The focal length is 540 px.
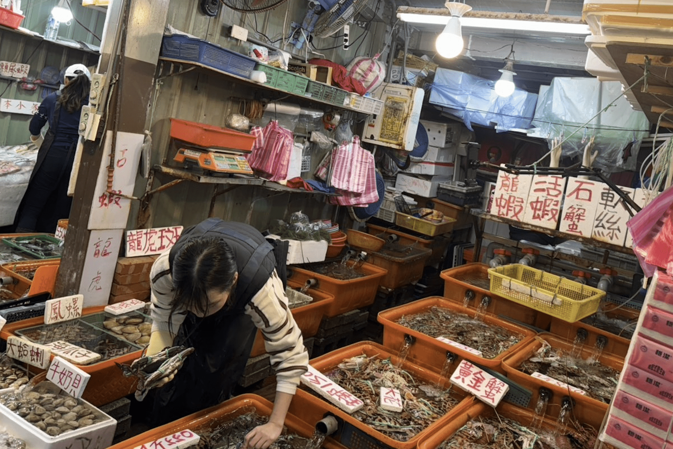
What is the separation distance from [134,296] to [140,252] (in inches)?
13.7

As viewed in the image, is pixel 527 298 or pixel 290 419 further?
pixel 527 298

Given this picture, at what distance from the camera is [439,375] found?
367cm

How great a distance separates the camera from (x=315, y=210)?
667cm

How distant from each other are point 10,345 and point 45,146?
8.45 ft

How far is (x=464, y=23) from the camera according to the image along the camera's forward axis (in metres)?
4.69

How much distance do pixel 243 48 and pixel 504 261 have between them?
3.33 metres

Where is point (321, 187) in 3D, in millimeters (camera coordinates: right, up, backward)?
(-162, 409, -5984)

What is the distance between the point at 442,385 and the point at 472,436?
0.59 m

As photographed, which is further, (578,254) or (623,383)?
(578,254)

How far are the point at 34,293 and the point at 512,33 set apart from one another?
6.81 m

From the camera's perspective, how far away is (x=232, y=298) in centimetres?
228

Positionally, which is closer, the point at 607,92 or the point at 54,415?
the point at 54,415

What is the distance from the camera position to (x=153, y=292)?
95.7 inches

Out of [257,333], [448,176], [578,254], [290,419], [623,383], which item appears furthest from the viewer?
[448,176]

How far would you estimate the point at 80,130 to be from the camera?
3785 mm

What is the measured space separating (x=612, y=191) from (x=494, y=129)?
16.1ft

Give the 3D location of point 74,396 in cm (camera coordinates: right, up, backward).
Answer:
(-123, -81, -255)

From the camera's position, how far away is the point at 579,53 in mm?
7457

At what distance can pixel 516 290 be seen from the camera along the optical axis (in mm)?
4305

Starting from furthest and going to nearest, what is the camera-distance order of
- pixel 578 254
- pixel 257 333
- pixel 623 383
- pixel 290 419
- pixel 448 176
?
pixel 448 176, pixel 578 254, pixel 257 333, pixel 290 419, pixel 623 383

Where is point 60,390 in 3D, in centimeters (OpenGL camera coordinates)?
(-135, -81, -266)

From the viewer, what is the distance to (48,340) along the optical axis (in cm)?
315
